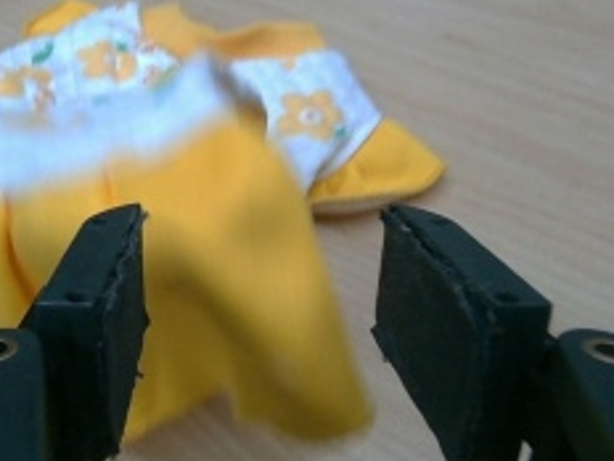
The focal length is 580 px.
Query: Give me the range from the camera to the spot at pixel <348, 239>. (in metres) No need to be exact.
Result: 0.22 metres
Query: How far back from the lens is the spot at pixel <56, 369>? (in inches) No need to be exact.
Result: 3 inches
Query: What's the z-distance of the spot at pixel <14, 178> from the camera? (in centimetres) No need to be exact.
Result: 15 centimetres
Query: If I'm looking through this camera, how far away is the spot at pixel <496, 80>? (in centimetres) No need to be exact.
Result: 29 centimetres
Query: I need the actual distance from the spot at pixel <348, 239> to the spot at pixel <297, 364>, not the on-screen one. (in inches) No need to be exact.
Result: 4 inches
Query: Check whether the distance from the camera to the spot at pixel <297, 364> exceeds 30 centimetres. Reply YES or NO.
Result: NO
